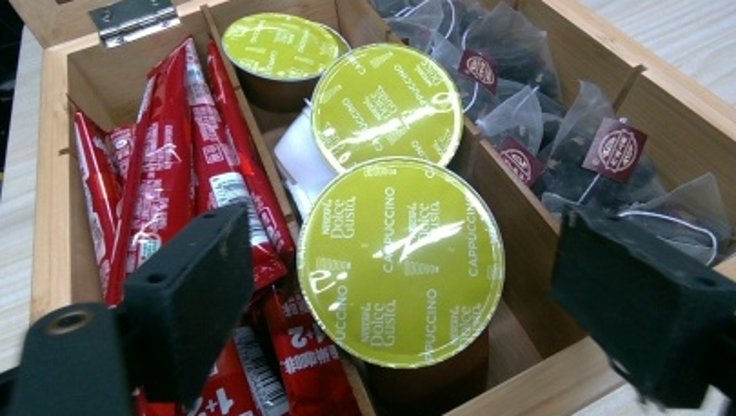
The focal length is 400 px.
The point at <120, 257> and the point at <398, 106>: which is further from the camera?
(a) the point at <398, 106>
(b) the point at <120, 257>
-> a
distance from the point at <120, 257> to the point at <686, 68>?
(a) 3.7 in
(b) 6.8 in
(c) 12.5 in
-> c
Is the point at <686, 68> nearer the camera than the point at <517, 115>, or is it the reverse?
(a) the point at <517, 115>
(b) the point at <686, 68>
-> a
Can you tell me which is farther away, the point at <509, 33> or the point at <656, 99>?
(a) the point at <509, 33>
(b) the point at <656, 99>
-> a
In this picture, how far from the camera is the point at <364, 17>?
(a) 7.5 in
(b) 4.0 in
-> a
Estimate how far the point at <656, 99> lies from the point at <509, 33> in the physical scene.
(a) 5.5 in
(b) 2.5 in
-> b
